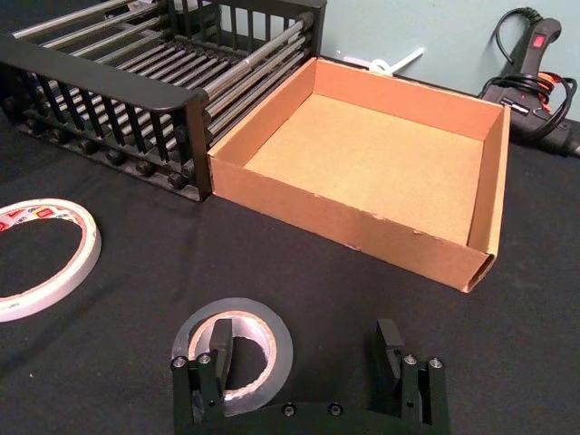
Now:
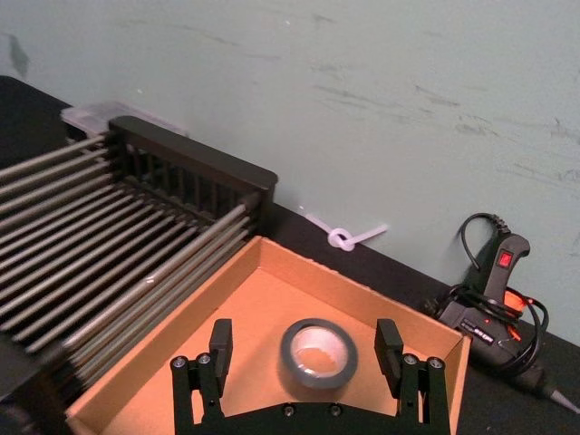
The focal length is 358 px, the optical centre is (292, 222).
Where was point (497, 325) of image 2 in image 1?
[532, 99]
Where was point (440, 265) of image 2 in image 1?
[474, 76]
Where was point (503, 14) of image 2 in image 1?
out of view
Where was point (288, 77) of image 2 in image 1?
out of view
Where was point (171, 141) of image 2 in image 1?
out of view
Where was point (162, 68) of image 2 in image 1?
out of view
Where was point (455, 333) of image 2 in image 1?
[497, 106]
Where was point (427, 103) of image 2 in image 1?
out of view
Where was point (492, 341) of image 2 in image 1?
[527, 111]
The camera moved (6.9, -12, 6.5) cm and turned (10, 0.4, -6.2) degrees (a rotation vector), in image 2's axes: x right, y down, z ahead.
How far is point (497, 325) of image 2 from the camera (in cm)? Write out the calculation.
Match in image 1: (532, 99)
Lens distortion: small
With the camera's turn undone = (532, 99) rotated by (-10, -0.4, 6.2) degrees = (528, 191)
Shift in y = 191 - 325 = -134 px
Pixels from centre = 191 - 222 = -31 px
Depth = (focal length · move down - pixels from centre · move ahead) / shift = (358 · (-12) - (-31) · 6.5) / (-134) = (-4296 - (-201.5)) / (-134) = -4094.5 / (-134) = 30.6 cm
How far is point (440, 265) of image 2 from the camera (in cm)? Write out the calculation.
Match in image 1: (474, 76)
Lens distortion: small
With the camera's turn undone = (474, 76) rotated by (-10, -0.4, 6.2) degrees = (473, 164)
Shift in y = 164 - 265 = -101 px
Pixels from centre = 164 - 222 = -58 px
Depth = (focal length · move down - pixels from centre · move ahead) / shift = (358 · (-12) - (-58) · 6.5) / (-101) = (-4296 - (-377)) / (-101) = -3919 / (-101) = 38.8 cm
